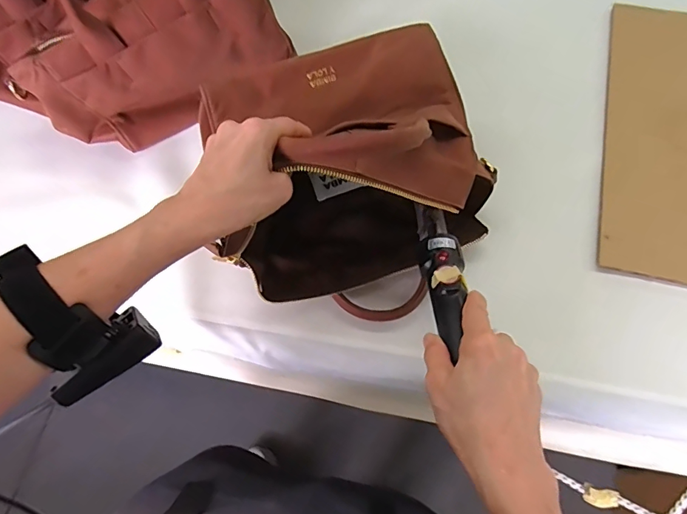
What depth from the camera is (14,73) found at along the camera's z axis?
1.523 feet

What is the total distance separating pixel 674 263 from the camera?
453 millimetres

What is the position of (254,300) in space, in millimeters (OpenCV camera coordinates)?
(-90, 45, 456)

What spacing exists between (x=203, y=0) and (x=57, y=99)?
193 millimetres

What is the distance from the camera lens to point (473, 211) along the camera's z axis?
18.29 inches

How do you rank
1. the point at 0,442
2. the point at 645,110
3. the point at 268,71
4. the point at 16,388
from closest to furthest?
the point at 16,388
the point at 268,71
the point at 645,110
the point at 0,442

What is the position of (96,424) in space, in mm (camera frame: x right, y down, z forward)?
(-699, 475, 1275)

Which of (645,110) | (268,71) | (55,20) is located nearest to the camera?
(268,71)

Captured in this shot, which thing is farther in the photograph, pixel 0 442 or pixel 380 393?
pixel 0 442

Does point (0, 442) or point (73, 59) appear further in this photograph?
point (0, 442)

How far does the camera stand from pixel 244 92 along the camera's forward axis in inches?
17.13

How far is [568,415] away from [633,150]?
311 mm

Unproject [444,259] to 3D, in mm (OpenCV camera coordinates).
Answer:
(84, 2, 373)

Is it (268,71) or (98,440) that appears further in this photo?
(98,440)

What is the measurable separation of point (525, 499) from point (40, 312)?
28.0cm

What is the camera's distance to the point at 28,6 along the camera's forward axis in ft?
1.56

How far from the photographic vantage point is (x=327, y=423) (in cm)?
115.3

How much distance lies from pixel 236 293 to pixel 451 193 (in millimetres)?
233

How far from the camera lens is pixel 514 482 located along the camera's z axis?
244 millimetres

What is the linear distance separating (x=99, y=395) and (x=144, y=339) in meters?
1.17

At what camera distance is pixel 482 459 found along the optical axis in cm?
25.3

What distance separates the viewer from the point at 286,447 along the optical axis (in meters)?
1.15

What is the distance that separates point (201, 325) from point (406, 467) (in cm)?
84.9
